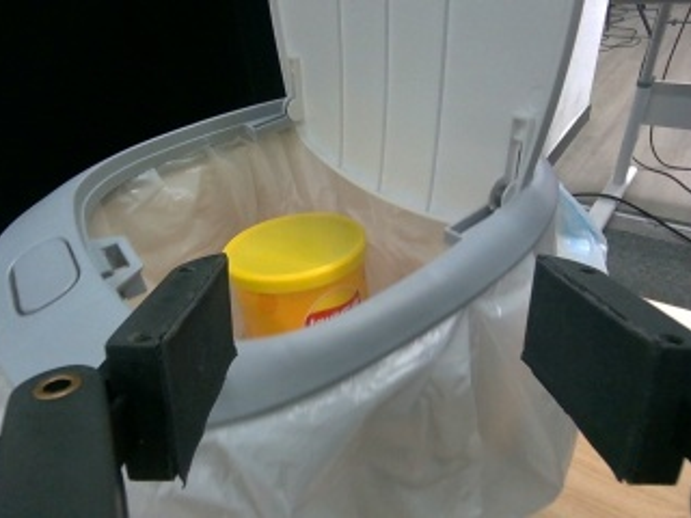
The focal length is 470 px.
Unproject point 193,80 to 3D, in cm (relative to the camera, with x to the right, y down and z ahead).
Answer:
(-42.4, -49.5, 129.2)

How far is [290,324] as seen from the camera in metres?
0.212

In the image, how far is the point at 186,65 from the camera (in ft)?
4.142

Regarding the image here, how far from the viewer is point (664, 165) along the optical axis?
6.006 ft

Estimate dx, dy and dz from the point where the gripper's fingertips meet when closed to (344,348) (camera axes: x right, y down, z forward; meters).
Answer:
(-0.007, 0.014, 0.005)

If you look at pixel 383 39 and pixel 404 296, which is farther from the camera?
pixel 383 39

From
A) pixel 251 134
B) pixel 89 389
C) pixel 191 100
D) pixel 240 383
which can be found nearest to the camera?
pixel 89 389

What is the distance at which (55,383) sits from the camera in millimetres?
64

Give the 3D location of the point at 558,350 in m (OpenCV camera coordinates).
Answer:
(0.040, 0.017, 0.089)

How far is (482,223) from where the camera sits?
0.149 metres

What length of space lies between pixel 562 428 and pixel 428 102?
12.9 centimetres

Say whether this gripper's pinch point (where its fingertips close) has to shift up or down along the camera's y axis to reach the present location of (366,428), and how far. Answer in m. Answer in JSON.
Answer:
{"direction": "down", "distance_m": 0.036}

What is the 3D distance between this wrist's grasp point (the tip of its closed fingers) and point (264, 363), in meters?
0.032

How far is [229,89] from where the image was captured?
4.636 ft

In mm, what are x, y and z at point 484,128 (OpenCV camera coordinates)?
(50, -47, 168)

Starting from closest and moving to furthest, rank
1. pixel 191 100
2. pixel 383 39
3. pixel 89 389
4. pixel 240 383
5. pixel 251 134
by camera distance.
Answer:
pixel 89 389, pixel 240 383, pixel 383 39, pixel 251 134, pixel 191 100

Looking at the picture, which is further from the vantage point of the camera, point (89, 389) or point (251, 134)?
point (251, 134)

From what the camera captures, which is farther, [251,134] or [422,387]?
[251,134]

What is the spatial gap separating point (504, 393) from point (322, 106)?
0.554ft

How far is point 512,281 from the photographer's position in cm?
14.0

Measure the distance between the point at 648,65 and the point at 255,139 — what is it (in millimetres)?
1627

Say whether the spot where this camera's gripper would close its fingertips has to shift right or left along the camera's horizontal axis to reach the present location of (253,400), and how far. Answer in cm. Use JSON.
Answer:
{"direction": "left", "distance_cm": 2.9}

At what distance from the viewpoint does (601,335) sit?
0.077 m

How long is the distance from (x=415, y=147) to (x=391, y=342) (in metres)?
0.106

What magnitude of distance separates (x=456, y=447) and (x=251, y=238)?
140 mm

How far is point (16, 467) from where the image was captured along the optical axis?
5.0 cm

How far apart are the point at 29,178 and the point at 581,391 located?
1.157 metres
